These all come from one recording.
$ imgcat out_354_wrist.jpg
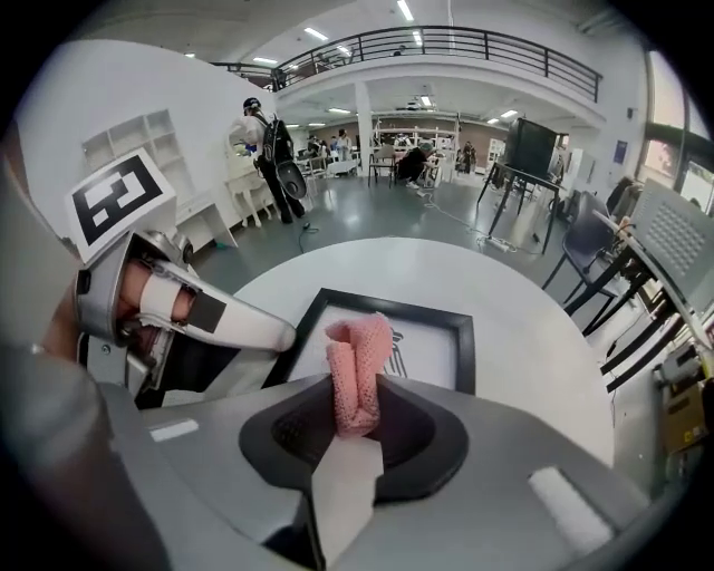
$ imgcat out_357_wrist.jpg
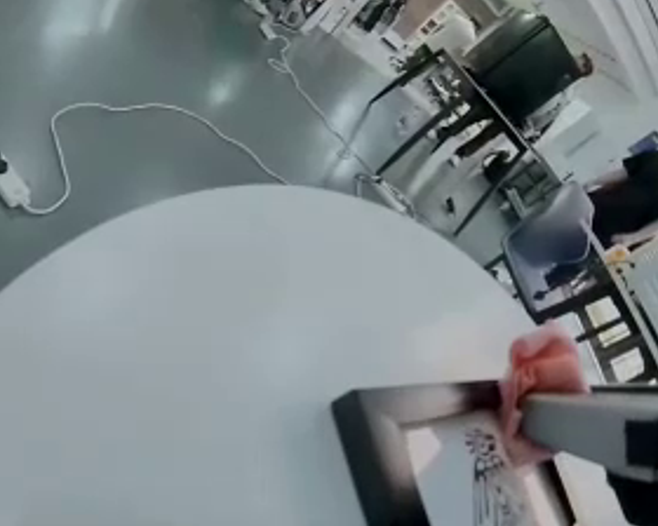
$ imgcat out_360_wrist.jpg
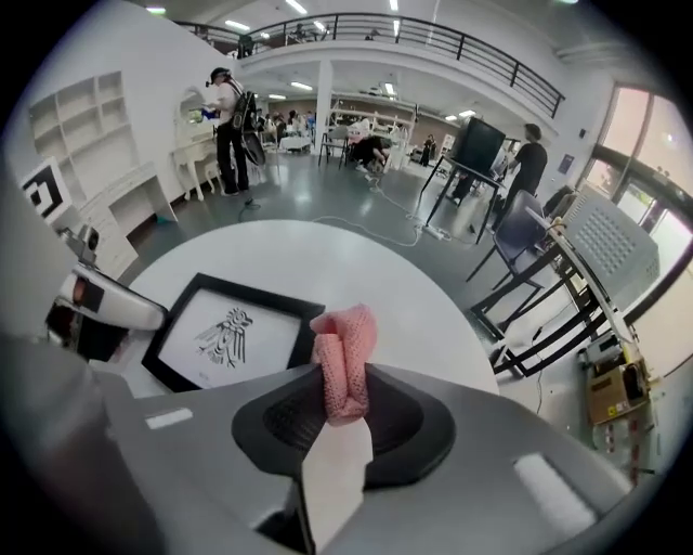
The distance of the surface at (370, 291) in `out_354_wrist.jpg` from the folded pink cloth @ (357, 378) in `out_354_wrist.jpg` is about 12.0 cm.
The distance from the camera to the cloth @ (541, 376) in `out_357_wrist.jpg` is 15.1 cm.
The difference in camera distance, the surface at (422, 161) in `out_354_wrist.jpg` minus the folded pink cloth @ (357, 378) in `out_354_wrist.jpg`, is 246.3 cm.
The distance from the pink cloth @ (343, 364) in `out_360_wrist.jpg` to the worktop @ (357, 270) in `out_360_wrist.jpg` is 13.1 cm.
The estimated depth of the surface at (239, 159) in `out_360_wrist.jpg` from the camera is 156.2 cm.
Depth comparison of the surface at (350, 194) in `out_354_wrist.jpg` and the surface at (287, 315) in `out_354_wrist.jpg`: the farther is the surface at (350, 194) in `out_354_wrist.jpg`.
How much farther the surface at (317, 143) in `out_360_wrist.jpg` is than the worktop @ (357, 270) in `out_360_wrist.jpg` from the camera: 301.6 cm.
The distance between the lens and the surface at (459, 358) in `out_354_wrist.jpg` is 12.3 cm.
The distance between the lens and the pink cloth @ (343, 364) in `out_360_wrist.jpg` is 8.0 cm.
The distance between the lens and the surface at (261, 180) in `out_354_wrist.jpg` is 198.4 cm.
